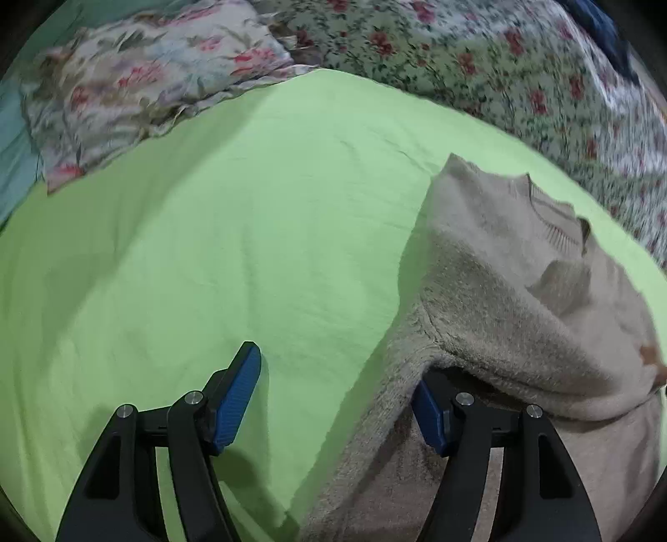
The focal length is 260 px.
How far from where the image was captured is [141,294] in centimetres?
12.3

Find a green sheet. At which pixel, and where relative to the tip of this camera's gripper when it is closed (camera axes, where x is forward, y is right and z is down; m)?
(250, 234), offset (0.026, -0.049, -0.064)

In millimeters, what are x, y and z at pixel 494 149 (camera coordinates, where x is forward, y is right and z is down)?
(271, 230, -181)

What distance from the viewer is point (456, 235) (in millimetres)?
141

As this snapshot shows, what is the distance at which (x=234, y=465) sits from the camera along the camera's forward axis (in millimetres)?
85

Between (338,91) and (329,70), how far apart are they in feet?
0.313

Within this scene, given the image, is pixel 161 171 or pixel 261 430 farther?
pixel 161 171

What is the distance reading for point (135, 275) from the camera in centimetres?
12.8

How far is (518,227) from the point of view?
187 millimetres

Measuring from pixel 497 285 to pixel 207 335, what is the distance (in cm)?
15.2

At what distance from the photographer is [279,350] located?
119 millimetres

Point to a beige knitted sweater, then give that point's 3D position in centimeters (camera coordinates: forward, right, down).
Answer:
(521, 300), at (11.0, 10.3, 1.1)

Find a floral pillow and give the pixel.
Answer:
[138,84]

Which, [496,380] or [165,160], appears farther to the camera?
[165,160]

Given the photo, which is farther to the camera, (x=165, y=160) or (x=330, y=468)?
(x=165, y=160)

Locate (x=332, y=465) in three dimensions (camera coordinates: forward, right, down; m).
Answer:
(0.090, 0.002, 0.080)

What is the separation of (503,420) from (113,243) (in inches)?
9.55

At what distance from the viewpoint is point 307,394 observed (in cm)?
10.9

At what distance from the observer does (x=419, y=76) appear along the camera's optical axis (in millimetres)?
300

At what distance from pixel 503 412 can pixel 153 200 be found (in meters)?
0.252
